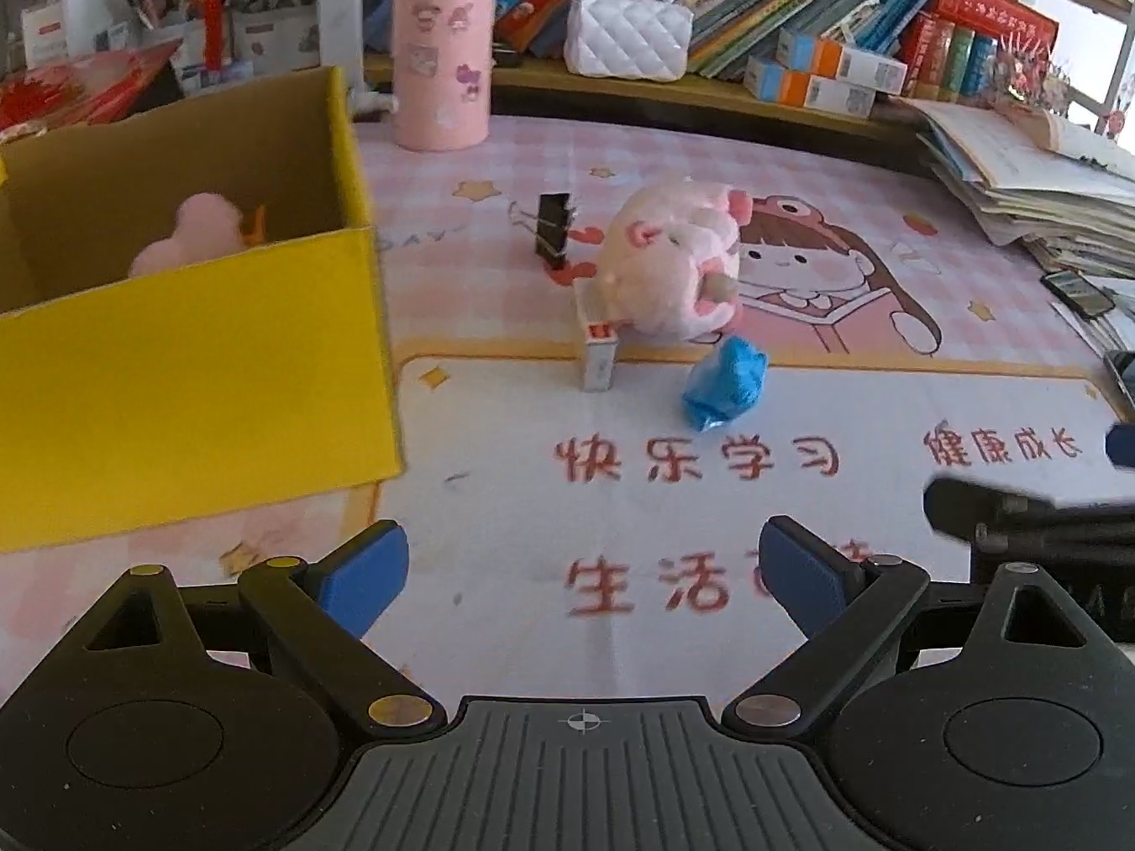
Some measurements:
1. After a horizontal flip of this frame, like a selfie preview, where would the yellow box seen at (157, 366) appear: left or right?
[1] right [2] left
1
2. Once the photo is flipped left to right, which side of the frame holds the yellow box seen at (157, 366), right or left?
[1] right [2] left
1
